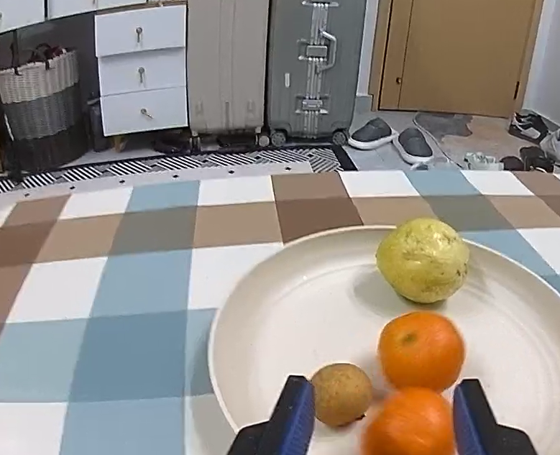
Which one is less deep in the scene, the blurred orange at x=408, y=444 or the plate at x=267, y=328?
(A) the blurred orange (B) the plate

(A)

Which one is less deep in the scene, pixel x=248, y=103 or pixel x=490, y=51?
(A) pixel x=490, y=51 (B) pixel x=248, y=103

(B)

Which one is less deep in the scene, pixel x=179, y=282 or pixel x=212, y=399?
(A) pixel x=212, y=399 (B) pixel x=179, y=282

(A)

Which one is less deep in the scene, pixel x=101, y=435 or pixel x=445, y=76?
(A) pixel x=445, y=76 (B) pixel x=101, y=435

(B)

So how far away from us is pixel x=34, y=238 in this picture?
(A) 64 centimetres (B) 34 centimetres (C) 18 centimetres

(B)

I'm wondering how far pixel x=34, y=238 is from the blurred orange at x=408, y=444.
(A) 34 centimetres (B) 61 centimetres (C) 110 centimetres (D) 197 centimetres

(A)

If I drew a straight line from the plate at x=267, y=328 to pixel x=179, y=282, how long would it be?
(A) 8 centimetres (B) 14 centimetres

(A)

